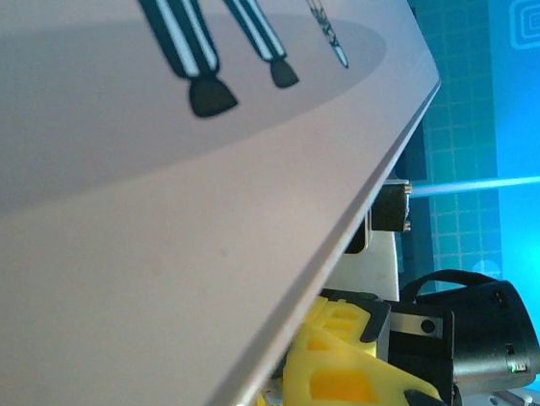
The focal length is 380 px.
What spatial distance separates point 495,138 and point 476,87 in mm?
89

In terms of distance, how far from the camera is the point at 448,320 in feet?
0.561

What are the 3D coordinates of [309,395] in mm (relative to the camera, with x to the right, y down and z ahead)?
(7, 32, 62)

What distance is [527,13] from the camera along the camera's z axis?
58.3cm

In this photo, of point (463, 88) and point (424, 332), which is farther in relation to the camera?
point (463, 88)

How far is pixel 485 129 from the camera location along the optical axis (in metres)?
0.618

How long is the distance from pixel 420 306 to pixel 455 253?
1.764 ft

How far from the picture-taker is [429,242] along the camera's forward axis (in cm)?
66.1

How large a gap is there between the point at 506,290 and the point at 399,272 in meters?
0.484

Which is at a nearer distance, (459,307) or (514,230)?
(459,307)

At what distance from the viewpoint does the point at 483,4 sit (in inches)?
23.40

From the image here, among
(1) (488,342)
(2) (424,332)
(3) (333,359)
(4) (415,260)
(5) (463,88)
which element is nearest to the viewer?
(3) (333,359)

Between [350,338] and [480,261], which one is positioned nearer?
[350,338]

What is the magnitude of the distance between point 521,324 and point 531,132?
0.516m

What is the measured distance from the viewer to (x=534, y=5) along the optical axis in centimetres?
58.0

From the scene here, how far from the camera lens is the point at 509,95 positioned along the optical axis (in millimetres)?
603

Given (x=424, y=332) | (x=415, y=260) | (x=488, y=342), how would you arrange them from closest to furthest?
(x=424, y=332) < (x=488, y=342) < (x=415, y=260)

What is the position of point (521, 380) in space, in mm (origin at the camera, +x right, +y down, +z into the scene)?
(145, 102, 214)

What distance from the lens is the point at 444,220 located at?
651 millimetres

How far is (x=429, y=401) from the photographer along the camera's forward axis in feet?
0.194

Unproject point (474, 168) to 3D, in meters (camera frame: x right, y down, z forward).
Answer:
(0.343, -0.058, 0.629)

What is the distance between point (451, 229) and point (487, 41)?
308 millimetres

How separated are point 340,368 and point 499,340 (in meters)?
0.191
